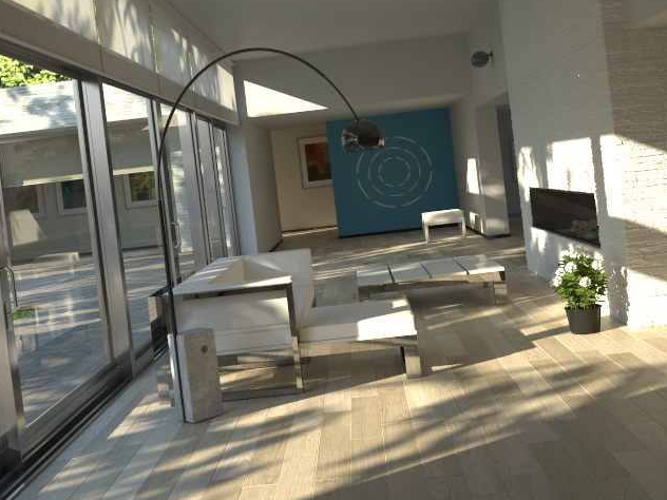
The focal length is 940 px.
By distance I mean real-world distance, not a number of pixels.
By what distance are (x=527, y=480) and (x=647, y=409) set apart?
1036 mm

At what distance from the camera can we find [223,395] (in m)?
5.47

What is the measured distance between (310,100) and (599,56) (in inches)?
312

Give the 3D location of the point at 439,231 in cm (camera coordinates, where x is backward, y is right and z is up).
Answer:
(-1649, 186, 33)

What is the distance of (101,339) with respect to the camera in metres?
6.18

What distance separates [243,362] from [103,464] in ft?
4.09

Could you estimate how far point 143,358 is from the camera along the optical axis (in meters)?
6.69

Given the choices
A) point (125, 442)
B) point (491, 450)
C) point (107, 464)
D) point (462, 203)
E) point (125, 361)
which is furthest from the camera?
point (462, 203)

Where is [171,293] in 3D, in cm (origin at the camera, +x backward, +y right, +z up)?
(-501, -87, -23)

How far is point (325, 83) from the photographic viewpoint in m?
13.8

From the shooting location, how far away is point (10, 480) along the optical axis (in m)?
4.43

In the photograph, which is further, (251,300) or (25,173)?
(251,300)

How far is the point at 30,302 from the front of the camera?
16.2 feet

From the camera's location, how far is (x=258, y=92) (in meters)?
13.8

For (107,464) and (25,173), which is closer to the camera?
(107,464)

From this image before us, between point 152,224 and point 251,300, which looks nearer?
point 251,300

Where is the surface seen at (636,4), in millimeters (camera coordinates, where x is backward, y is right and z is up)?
(-5801, 1897, 1534)

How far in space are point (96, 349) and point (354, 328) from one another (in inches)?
68.4

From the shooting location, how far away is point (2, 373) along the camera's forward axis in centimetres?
447

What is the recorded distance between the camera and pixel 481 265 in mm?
8110

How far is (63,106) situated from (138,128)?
5.40 feet

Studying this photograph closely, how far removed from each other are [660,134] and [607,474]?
3.18 m

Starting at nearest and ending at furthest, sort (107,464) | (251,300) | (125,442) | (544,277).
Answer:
1. (107,464)
2. (125,442)
3. (251,300)
4. (544,277)
